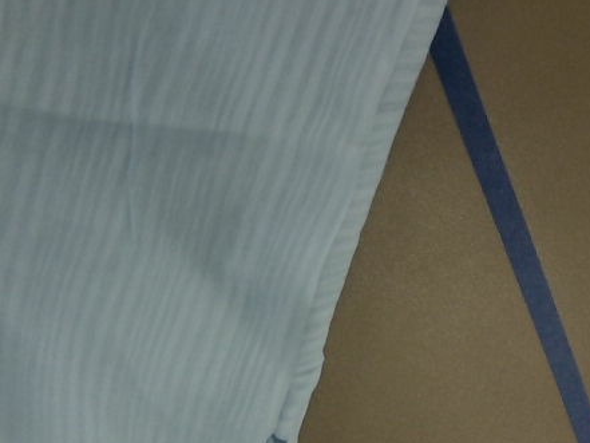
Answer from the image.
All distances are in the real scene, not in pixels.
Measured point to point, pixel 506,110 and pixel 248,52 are 3 inches apart.
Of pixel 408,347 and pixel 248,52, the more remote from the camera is pixel 408,347.
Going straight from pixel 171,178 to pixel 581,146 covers 5 inches.
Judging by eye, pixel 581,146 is 9 inches from the camera.
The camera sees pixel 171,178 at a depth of 7 inches.
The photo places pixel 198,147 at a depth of 7 inches.
